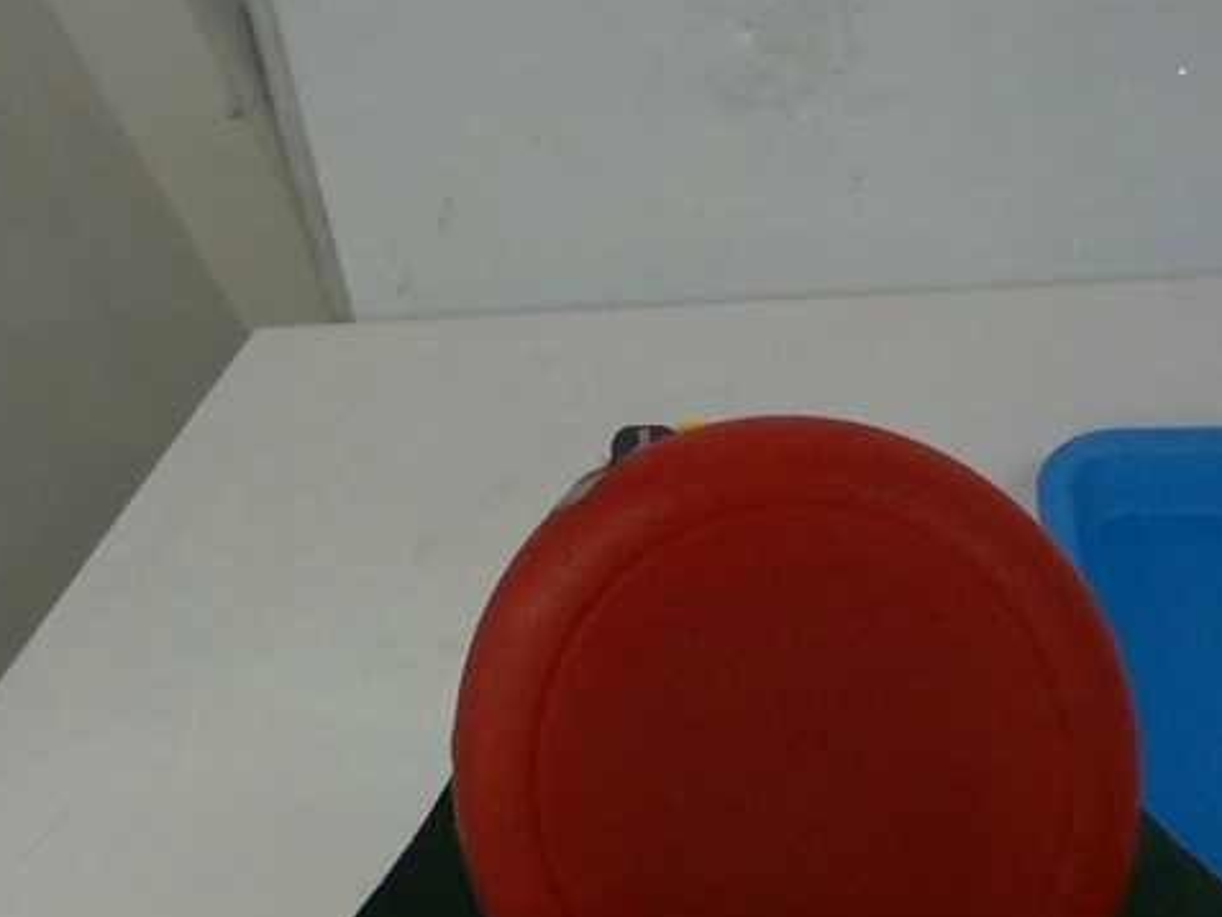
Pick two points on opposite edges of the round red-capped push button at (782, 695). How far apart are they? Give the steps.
Real span ≈ 3.8 cm
Opposite edges: (459, 695), (1128, 695)
Apparent span = 1128 − 459 = 669 px
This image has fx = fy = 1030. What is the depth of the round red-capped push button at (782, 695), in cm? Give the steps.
Distance = focal length × real span / apparent span = 1030 × 3.8 / 669 = 5.9 cm
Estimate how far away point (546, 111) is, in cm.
63.8
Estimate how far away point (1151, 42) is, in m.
0.538
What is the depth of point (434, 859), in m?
0.066
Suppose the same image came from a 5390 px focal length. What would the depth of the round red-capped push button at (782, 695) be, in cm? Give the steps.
Distance = focal length × real span / apparent span = 5390 × 3.8 / 669 = 30.6 cm
